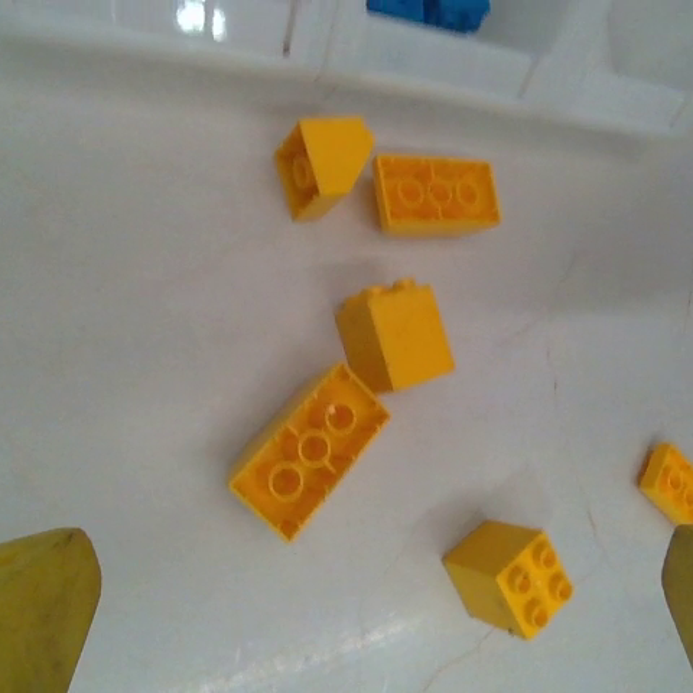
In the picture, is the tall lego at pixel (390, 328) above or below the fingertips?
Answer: above
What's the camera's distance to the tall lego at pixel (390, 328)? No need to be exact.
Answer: 23 centimetres
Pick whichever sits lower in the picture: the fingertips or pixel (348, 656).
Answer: pixel (348, 656)
